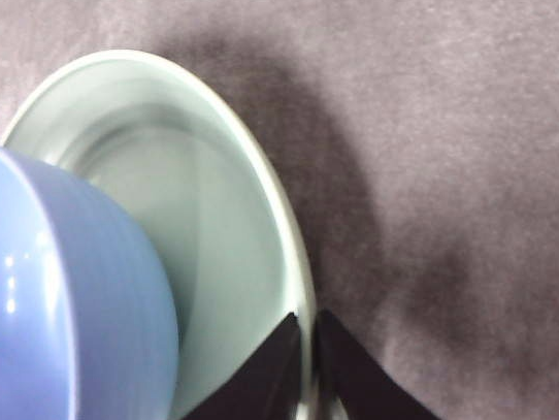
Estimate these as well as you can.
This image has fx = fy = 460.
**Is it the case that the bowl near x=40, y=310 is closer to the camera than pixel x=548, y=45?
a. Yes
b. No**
b. No

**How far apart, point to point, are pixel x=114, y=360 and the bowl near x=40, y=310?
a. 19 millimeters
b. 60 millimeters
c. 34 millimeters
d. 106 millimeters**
d. 106 millimeters

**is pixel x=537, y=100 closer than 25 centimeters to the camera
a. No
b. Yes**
b. Yes

